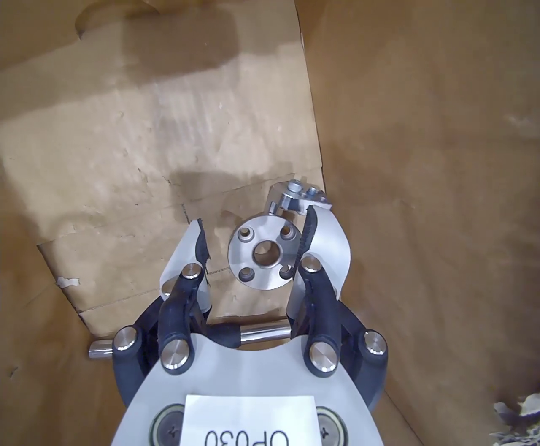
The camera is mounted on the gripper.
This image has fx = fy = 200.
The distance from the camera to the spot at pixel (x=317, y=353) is 2.8 inches.
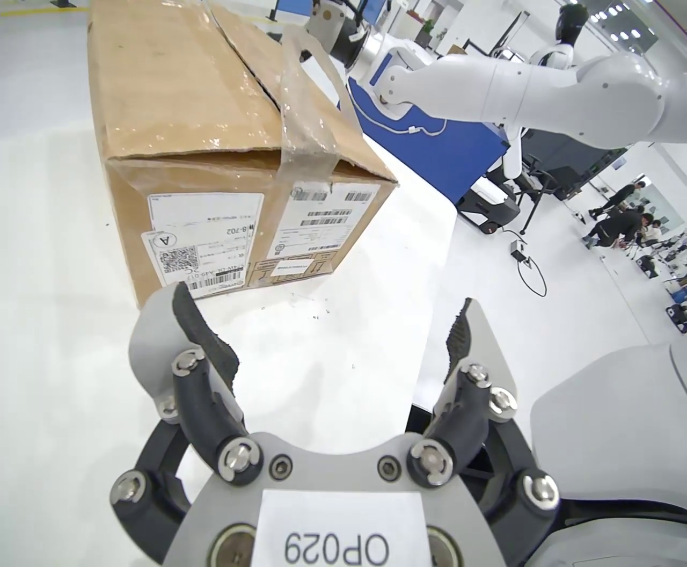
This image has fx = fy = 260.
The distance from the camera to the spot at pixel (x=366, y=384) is 12.3 inches.
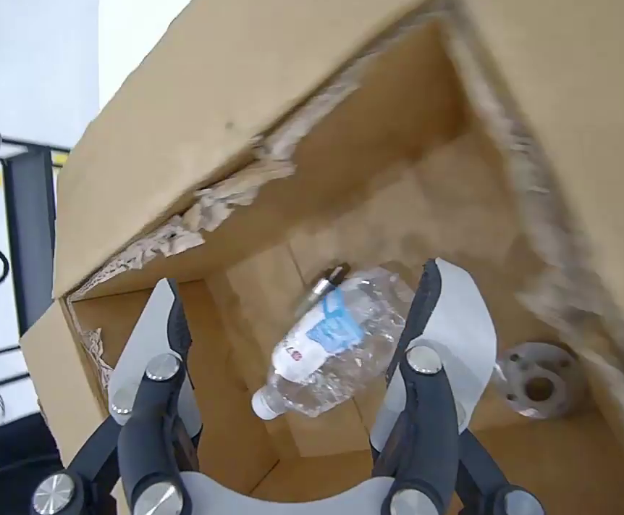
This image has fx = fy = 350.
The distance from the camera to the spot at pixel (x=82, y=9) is 59.6 inches.
